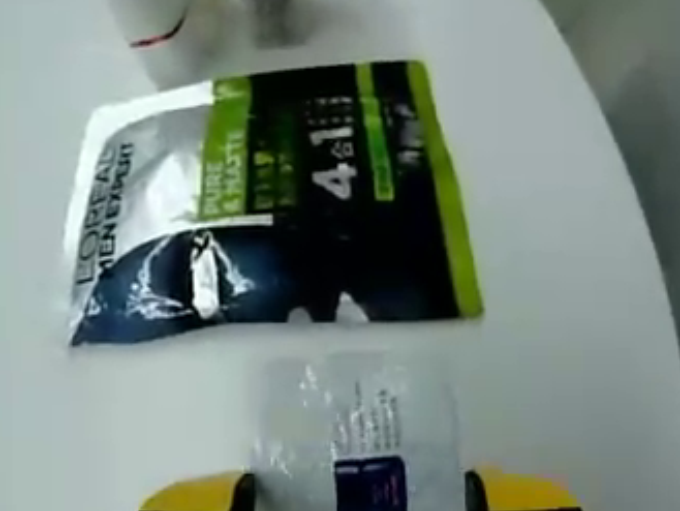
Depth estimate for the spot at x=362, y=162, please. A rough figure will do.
About 0.16 meters from the camera.
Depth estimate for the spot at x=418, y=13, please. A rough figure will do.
About 0.21 meters from the camera.
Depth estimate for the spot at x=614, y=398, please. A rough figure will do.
About 0.13 meters from the camera.
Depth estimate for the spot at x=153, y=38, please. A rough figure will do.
About 0.16 meters from the camera.
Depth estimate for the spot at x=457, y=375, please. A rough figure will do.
About 0.13 meters from the camera.
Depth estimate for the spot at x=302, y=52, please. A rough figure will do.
About 0.20 meters from the camera.
